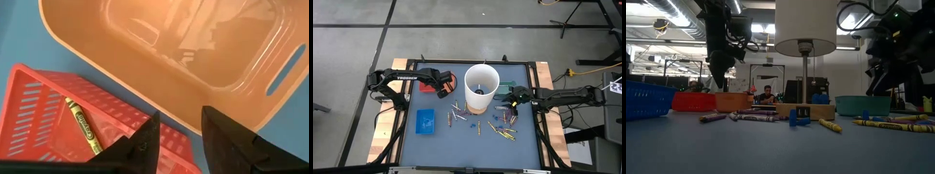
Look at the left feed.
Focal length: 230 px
delta depth the spot at pixel 84,160 vs the spot at pixel 179,111?
a: 19.3 cm b: 74.2 cm c: 37.8 cm d: 9.8 cm

d: 9.8 cm

Checking: how far is the spot at pixel 294,156 from my camera right now?
a: 2.7 cm b: 6.4 cm c: 1.7 cm d: 4.1 cm

b: 6.4 cm

How far is the spot at pixel 65,122 from the spot at pixel 305,30?
a: 21.8 cm b: 39.6 cm

a: 21.8 cm

From the camera's point of view, is the spot at pixel 305,30 or the red basket at 32,111 farther away?
a: the red basket at 32,111 b: the spot at pixel 305,30

a: the red basket at 32,111

What is the depth value of the spot at pixel 47,5?
a: 14.8 cm b: 6.8 cm

a: 14.8 cm

12 cm — is the spot at pixel 65,122 closer than that to the camera?
a: No b: Yes

a: No

Work out how far the spot at pixel 294,156 is from the red basket at 32,111.
a: 10.8 cm b: 20.3 cm c: 5.7 cm

b: 20.3 cm

distance camera the spot at pixel 215,132
a: 4.2 cm b: 2.1 cm c: 17.0 cm d: 8.4 cm

d: 8.4 cm

